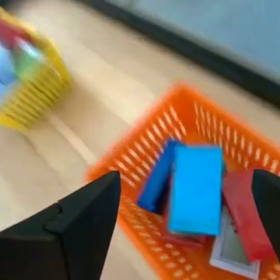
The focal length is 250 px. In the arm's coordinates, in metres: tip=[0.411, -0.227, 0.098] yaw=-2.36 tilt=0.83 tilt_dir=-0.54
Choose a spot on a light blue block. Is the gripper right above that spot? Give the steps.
Light blue block: pixel (196, 190)
Going straight down, the gripper lands at: (207, 205)
Offset right in the picture ≈ -0.006 m
Offset up in the picture ≈ 0.009 m
Picture right, in the arm's axes = (cos(yaw), sin(yaw)) = (cos(-2.36), sin(-2.36)) = (-0.710, -0.704)
Picture up, in the arm's axes = (-sin(yaw), cos(yaw)) = (0.704, -0.710)
Move = offset right · picture right + offset up · picture up = -0.006 · (-0.710, -0.704) + 0.009 · (0.704, -0.710) = (0.011, -0.002) m
Target = tip + move = (0.411, -0.227) + (0.011, -0.002) = (0.422, -0.229) m
Length of the move = √(0.011² + (-0.002)²) = 0.011 m
Lined up (within 0.02 m)? 0.011 < 0.02, so yes
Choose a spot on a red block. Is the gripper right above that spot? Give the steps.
Red block: pixel (245, 214)
Going straight down, the gripper lands at: (207, 205)
Offset right in the picture ≈ 0.023 m
Offset up in the picture ≈ -0.005 m
Picture right, in the arm's axes = (cos(yaw), sin(yaw)) = (cos(-2.36), sin(-2.36)) = (-0.710, -0.704)
Picture up, in the arm's axes = (-sin(yaw), cos(yaw)) = (0.704, -0.710)
Move = offset right · picture right + offset up · picture up = 0.023 · (-0.710, -0.704) + (-0.005) · (0.704, -0.710) = (-0.020, -0.013) m
Target = tip + move = (0.411, -0.227) + (-0.020, -0.013) = (0.391, -0.240) m
Length of the move = √((-0.020)² + (-0.013)²) = 0.024 m
Lined up (within 0.02 m)? 0.024 ≥ 0.02, so no
